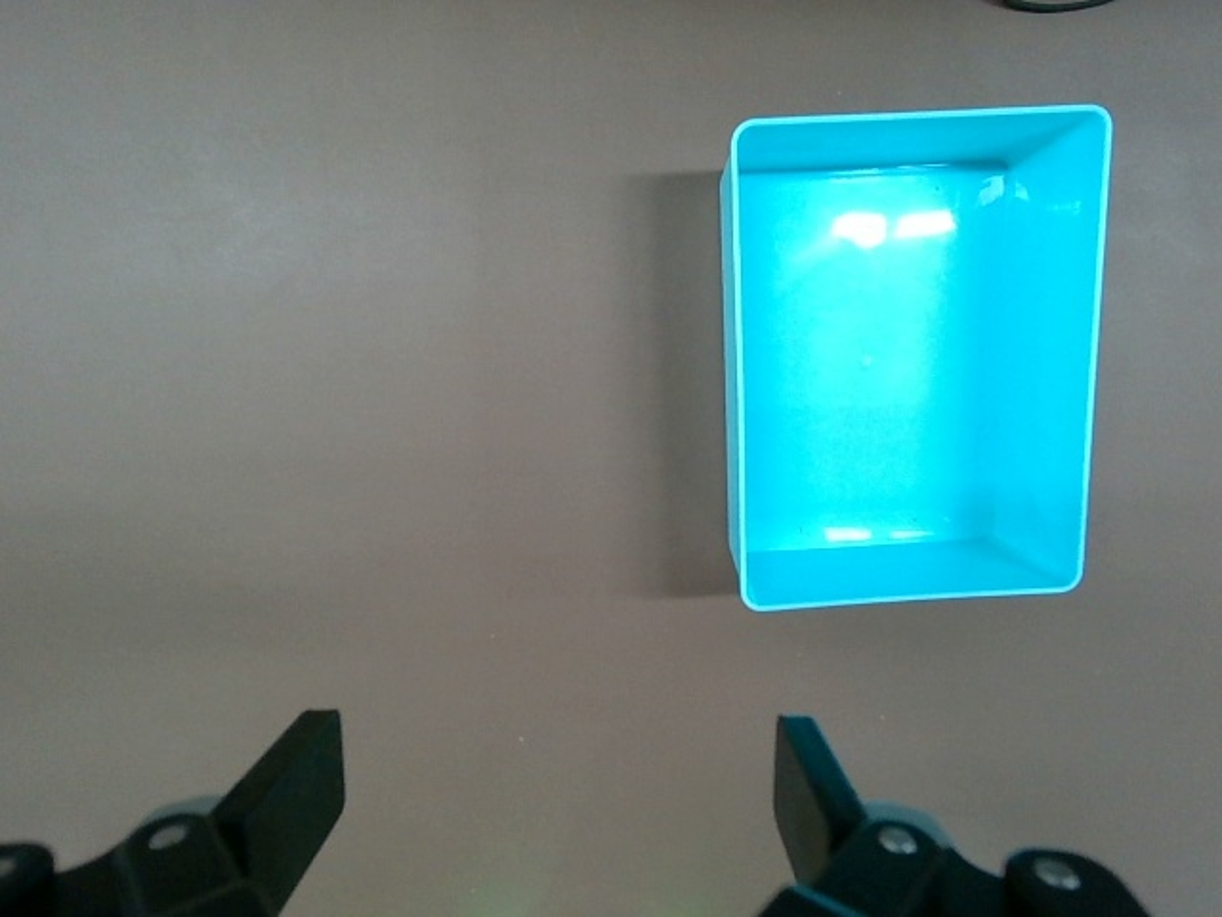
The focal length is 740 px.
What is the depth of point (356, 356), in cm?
57.7
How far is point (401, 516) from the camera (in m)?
0.601
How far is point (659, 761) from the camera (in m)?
0.645
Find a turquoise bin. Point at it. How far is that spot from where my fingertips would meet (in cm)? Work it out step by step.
Where the fingertips would meet: at (567, 730), depth ≈ 16.4 cm
Turquoise bin: at (913, 256), depth ≈ 57.7 cm
Ahead = object depth − fingertip depth = 57.7 − 16.4 = 41.3 cm
Right of the fingertips ≈ 24.5 cm
Down from the fingertips ≈ -22.0 cm
Total distance = √(ahead² + right² + down²) = √(41.3² + 24.5² + (-22.0)²) = 52.8 cm
